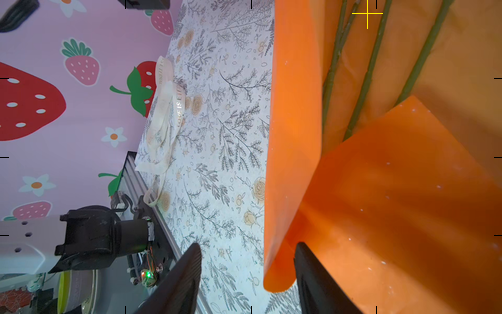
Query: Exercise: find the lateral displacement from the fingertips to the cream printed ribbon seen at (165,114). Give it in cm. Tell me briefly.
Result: Maybe 19.6 cm left.
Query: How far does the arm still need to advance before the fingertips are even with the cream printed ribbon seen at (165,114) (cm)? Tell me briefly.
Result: Roughly 36.4 cm ahead of the tips.
